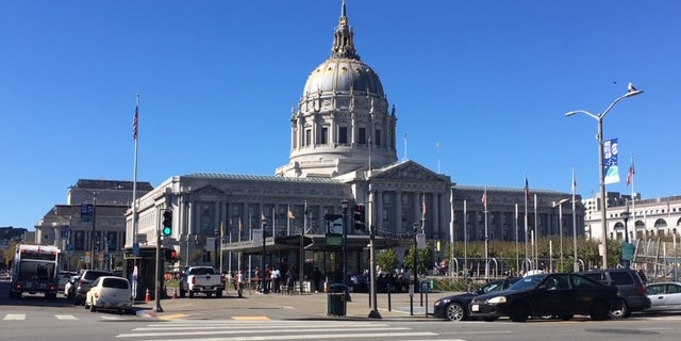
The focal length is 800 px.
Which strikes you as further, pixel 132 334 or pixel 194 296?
pixel 194 296

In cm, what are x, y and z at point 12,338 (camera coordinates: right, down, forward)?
(-750, 383, 1822)

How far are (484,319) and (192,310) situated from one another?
43.5 feet

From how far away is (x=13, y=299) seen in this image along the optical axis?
43.7 meters

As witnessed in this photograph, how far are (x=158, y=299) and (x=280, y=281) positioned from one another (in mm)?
26365

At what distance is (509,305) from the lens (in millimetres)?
24547

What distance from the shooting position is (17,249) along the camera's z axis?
47.2m

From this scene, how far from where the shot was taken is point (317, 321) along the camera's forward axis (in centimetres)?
2584

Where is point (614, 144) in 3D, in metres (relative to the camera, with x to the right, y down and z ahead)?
(12.21, -1.16, 35.53)

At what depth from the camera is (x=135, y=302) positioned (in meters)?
41.4

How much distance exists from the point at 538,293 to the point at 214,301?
2130 cm

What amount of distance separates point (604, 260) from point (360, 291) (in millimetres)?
23215

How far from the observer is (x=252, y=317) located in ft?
94.4

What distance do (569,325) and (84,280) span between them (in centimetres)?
2657

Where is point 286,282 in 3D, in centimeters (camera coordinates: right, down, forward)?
(-401, 839, 5956)

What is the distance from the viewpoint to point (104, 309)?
3494cm

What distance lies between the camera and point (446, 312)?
26359mm

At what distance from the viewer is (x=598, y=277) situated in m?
29.2

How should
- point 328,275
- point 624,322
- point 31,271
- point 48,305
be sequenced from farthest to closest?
1. point 328,275
2. point 31,271
3. point 48,305
4. point 624,322

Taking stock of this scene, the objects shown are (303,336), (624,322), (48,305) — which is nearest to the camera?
(303,336)

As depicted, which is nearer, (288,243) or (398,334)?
(398,334)

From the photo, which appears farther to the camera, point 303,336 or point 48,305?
point 48,305

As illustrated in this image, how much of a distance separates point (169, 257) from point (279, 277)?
1540 cm
